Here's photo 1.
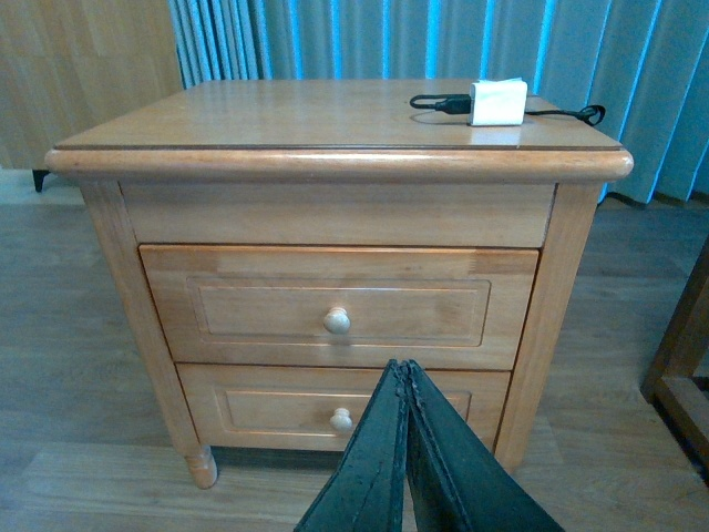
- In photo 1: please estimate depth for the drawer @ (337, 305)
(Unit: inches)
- 17.2 inches
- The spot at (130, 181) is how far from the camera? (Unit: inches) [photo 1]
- 15.0 inches
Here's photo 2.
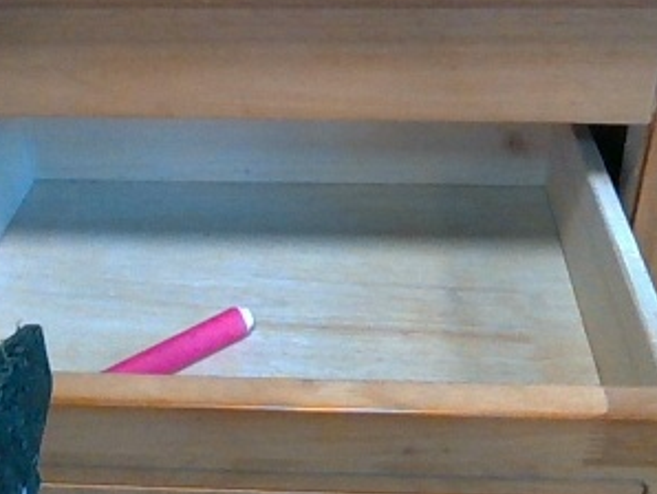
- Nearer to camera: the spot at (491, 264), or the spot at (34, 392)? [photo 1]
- the spot at (491, 264)
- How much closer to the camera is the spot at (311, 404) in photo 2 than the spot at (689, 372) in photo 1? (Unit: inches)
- 17.2 inches
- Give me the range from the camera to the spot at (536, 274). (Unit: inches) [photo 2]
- 19.4 inches
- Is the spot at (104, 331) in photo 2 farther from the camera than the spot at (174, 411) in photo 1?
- no
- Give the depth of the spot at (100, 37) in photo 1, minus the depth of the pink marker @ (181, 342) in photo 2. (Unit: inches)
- 36.9 inches
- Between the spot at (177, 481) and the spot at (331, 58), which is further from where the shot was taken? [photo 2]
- the spot at (331, 58)
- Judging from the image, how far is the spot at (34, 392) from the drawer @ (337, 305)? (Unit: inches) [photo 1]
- 28.2 inches
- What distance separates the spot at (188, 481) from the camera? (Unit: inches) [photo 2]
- 12.2 inches
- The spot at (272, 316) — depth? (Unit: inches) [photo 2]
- 18.7 inches
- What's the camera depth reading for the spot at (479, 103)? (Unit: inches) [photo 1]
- 15.5 inches
